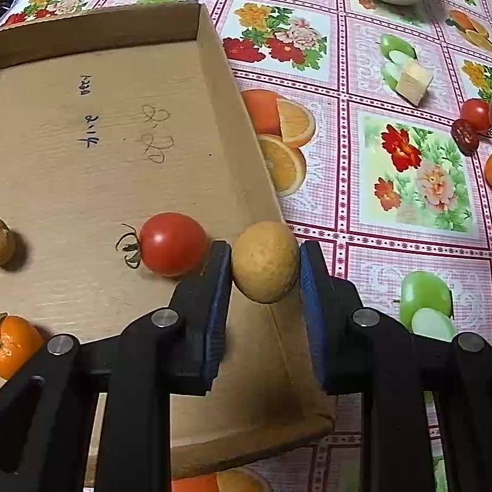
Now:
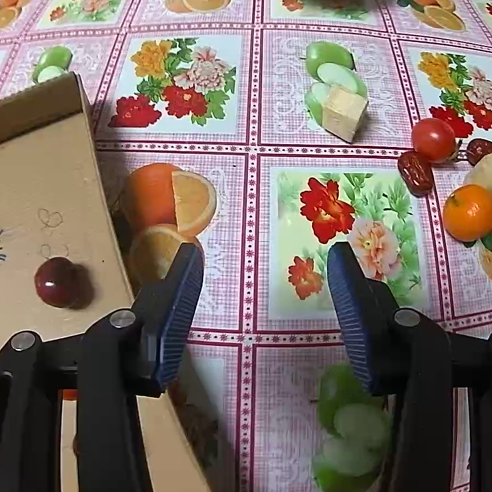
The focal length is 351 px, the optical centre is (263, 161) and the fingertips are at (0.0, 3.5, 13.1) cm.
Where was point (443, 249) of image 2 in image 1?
[485, 196]
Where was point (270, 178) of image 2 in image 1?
[358, 118]
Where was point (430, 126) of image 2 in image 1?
[476, 104]
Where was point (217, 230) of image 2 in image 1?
[316, 146]
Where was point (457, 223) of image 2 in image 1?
out of view
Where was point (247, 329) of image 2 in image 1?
[341, 228]
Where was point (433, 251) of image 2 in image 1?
[478, 196]
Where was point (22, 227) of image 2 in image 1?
[122, 117]
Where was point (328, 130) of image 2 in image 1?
[400, 94]
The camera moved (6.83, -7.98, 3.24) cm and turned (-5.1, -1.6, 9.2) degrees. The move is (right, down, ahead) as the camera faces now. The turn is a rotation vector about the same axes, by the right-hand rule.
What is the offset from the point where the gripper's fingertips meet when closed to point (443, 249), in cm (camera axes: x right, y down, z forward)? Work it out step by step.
Match in image 1: (485, 196)
Lens distortion: too large to triangulate
Depth by eye: about 20.3 cm
Right of the camera: about 11.8 cm
Down from the camera: about 5.8 cm
Offset = (right, down, depth) - fingertips = (11.8, 5.8, 20.3) - (0.0, 3.5, 13.1) = (11.8, 2.3, 7.2) cm
Is that point where the fingertips would close? no
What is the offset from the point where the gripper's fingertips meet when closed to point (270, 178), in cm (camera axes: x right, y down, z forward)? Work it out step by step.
Match in image 1: (358, 118)
Lens distortion: small
Corrected for the turn = (358, 118) rotated by (5.1, 1.6, -9.2) degrees = (359, 70)
Shift in y = 70 - 178 = -108 px
Pixels from centre = 70 - 161 = -91 px
Depth = (focal length * move down - pixels from centre * move ahead) / shift = (351 * (-7.98) - (-91) * 3.24) / (-108) = (-2800.98 - (-294.84)) / (-108) = -2506.14 / (-108) = 23.2 cm
Right of the camera = (x - centre x) * depth / focal length = (270 - 263) * 23.2 / 351 = 0.5 cm
Down from the camera = (y - centre y) * depth / focal length = (178 - 161) * 23.2 / 351 = 1.1 cm
Offset = (right, down, depth) - fingertips = (0.5, 1.1, 23.2) - (0.0, 3.5, 13.1) = (0.5, -2.4, 10.1) cm
Is that point where the fingertips would close? no
